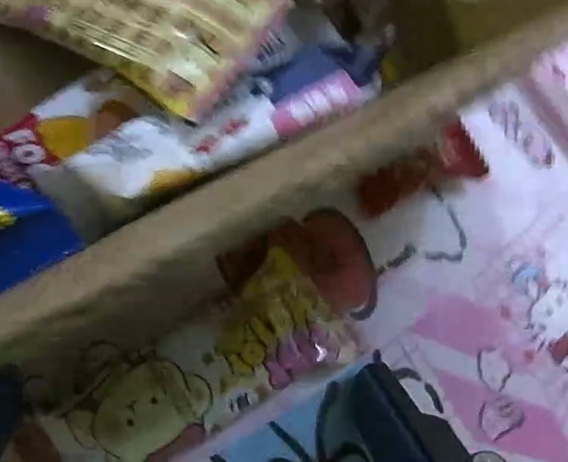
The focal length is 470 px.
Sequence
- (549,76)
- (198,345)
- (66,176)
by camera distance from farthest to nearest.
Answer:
(549,76), (198,345), (66,176)

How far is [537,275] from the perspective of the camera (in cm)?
13.4

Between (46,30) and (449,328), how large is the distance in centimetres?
13.5

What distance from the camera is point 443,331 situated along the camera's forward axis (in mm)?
126

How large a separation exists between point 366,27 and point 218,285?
0.094 m

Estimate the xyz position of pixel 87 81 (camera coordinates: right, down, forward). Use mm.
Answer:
(-47, -38, 105)

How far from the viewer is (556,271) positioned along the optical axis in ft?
0.443

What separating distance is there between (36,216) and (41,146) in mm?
28

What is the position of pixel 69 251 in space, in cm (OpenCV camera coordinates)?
(-4.4, 0.4, 8.9)

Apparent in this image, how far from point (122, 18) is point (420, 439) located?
11.1cm

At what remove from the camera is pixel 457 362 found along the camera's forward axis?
0.124 meters

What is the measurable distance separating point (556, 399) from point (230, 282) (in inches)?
4.27

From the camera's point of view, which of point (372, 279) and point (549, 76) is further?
point (549, 76)

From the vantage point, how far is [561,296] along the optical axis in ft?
0.434

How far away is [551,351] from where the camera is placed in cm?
12.6

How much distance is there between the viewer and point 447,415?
0.119 metres

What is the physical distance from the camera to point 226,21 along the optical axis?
0.095 m

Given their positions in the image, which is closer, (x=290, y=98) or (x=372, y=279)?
(x=290, y=98)

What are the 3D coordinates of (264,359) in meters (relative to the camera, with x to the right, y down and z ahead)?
(-0.004, 0.032, 0.113)

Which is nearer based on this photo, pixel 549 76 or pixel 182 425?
pixel 182 425

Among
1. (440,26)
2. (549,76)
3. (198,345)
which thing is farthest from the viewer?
(549,76)

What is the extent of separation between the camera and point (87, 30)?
0.096 metres

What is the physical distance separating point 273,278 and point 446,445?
6.4cm
